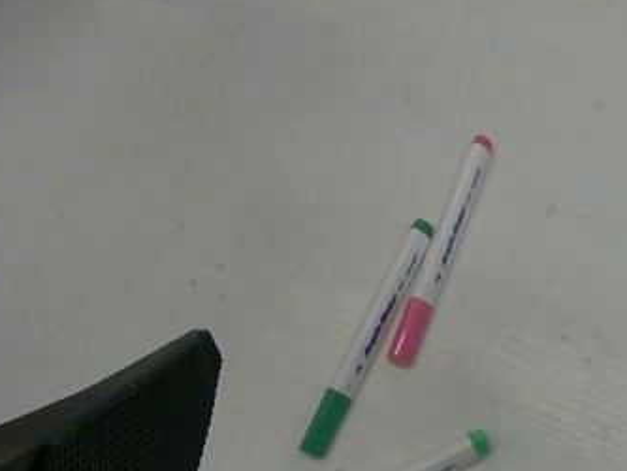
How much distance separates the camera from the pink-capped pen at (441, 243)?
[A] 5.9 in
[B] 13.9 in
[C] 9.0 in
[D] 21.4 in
B
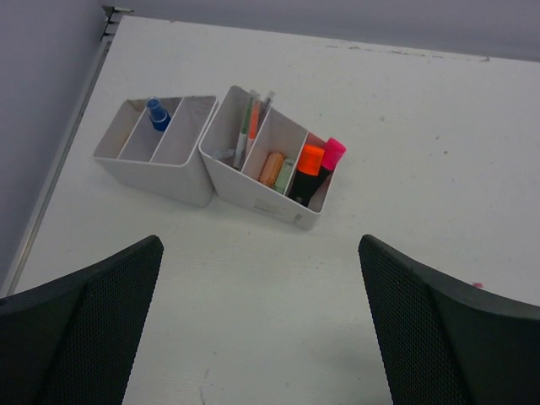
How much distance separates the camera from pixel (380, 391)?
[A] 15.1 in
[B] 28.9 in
A
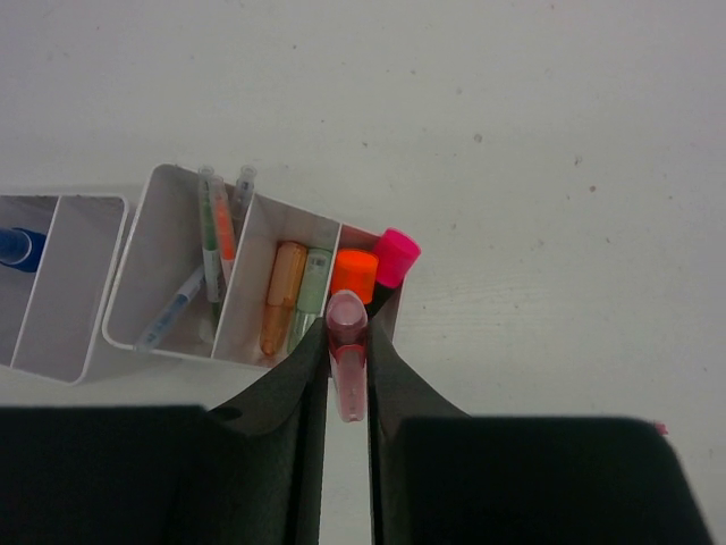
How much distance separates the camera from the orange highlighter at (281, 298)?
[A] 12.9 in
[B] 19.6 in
A
